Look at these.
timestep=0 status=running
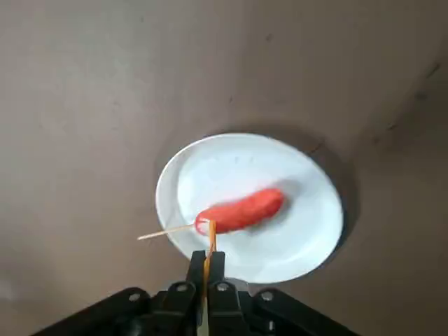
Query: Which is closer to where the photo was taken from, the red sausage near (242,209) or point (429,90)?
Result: Point (429,90) is closer.
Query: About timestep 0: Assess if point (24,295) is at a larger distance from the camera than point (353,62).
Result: Yep
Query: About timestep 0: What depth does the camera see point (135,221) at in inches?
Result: 13.3 inches.
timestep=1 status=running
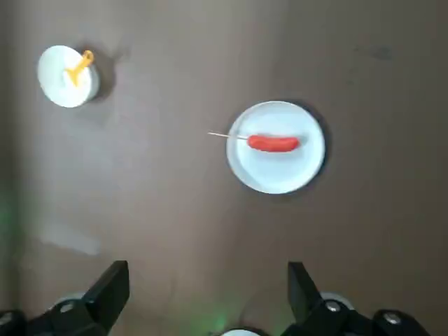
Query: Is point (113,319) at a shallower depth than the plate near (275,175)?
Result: Yep
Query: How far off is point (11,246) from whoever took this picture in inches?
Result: Maybe 30.2 inches.
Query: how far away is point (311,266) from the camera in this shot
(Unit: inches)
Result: It's roughly 23.5 inches from the lens.
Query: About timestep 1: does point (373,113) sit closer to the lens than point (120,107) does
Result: Yep
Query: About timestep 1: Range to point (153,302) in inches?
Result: I'd say 28.2 inches.
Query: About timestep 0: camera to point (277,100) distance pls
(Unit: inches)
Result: It's 8.8 inches away.
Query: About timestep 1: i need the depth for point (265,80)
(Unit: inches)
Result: Depth: 20.2 inches.
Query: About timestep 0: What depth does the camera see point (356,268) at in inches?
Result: Looks like 11.4 inches.
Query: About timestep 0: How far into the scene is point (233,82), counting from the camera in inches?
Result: Roughly 8.9 inches.
